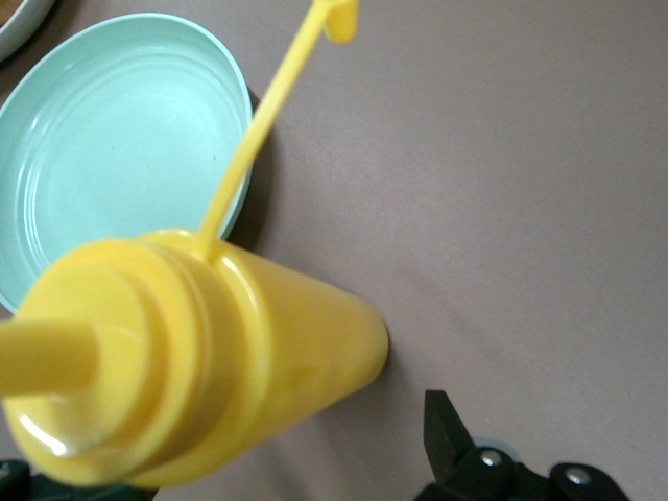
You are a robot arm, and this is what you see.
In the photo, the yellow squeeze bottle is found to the left of the gripper.
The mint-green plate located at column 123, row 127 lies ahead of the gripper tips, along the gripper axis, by 4.7 in.
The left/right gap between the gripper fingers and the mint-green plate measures 5.1 in to the left.
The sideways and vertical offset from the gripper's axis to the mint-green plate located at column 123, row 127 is 5.1 in to the left and 5.1 in up.
